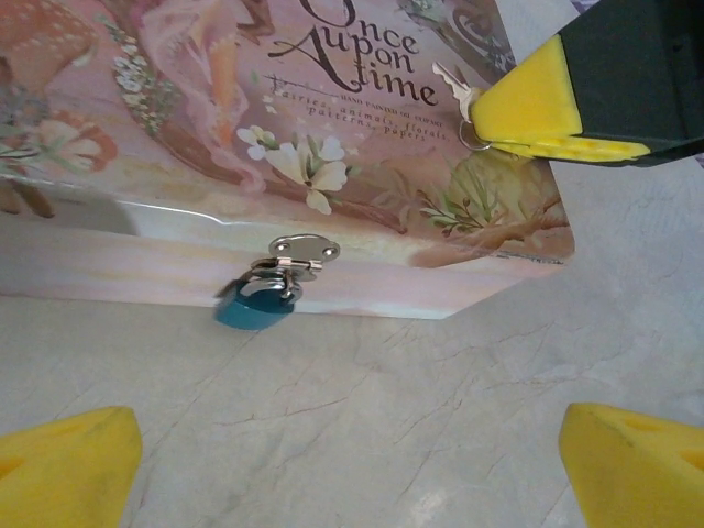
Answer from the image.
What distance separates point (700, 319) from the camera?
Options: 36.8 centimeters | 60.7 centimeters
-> 36.8 centimeters
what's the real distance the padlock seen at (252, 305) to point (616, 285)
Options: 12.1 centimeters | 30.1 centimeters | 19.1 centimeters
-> 30.1 centimeters
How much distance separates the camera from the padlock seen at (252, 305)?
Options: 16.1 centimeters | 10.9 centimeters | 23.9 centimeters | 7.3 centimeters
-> 16.1 centimeters
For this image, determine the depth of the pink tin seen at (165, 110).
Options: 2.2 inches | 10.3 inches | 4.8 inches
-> 4.8 inches
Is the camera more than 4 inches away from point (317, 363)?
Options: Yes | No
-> Yes
